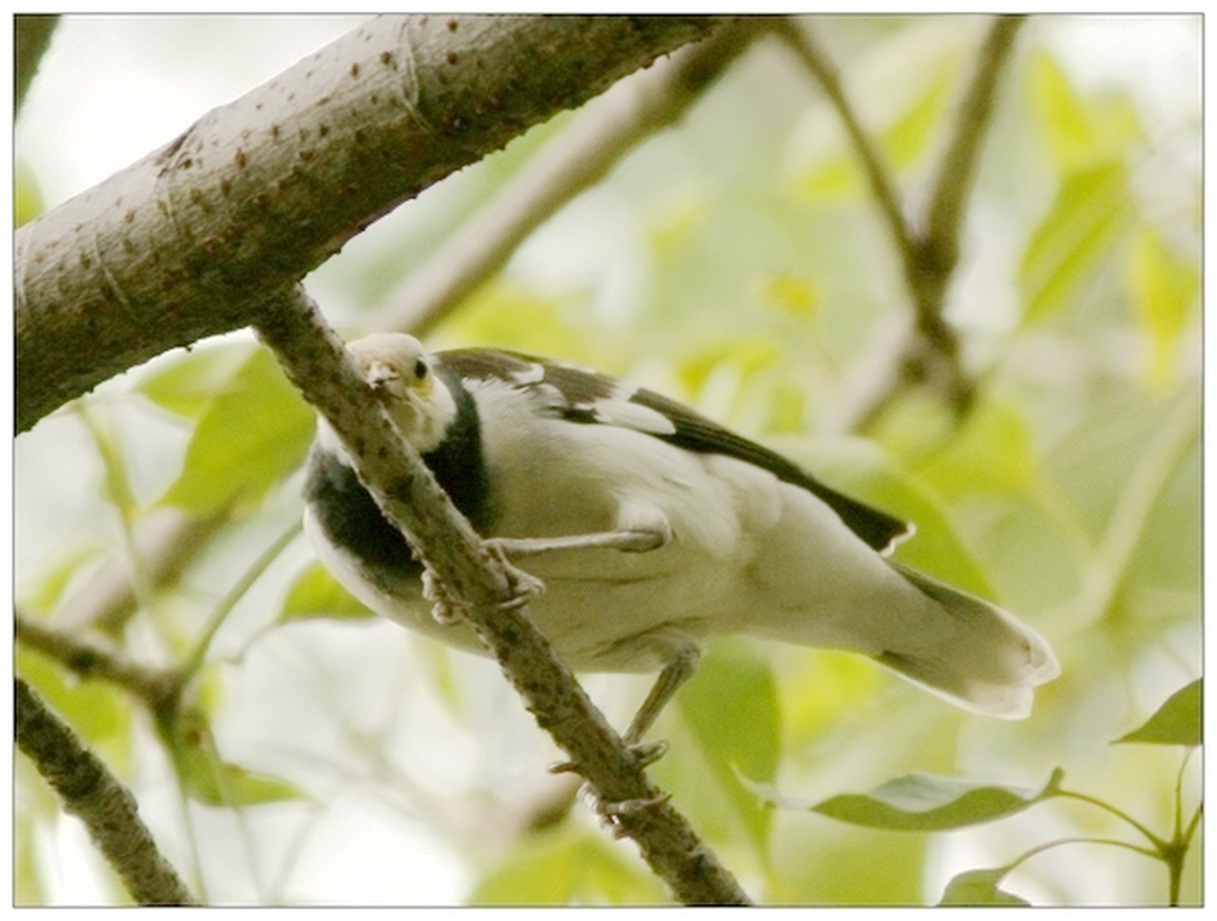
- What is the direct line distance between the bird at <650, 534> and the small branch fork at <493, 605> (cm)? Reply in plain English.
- Between the bird at <650, 534> and the small branch fork at <493, 605>, the distance is 9 centimetres.
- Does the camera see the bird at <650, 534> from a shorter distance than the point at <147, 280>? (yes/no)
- no
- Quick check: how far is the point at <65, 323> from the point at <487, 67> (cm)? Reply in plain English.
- Straight-line distance, the point at <65, 323> to the point at <487, 67>: 14 centimetres.
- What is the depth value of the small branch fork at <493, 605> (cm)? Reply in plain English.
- From where the picture was taken, the small branch fork at <493, 605> is about 65 centimetres away.
